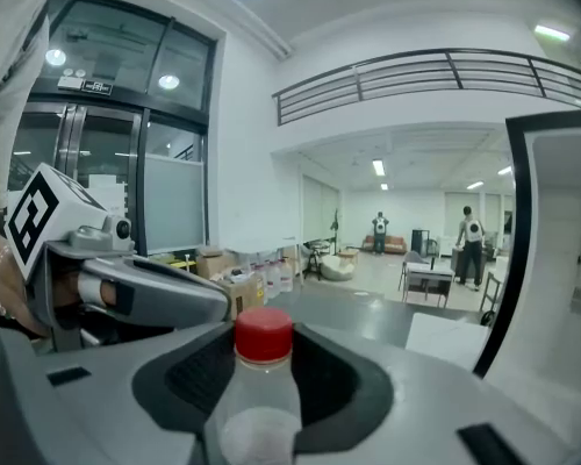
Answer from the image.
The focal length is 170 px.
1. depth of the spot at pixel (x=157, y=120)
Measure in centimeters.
Approximately 170.8 centimeters.
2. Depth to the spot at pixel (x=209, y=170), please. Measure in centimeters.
Approximately 229.9 centimeters.
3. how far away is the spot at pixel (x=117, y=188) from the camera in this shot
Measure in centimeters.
Maybe 137.5 centimeters.
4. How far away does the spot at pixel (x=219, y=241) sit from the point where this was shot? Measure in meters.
Looks like 2.304 meters.
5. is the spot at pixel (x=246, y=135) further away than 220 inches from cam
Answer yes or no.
no
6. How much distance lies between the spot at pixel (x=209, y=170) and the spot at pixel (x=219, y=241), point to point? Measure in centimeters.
About 105.3 centimeters apart.
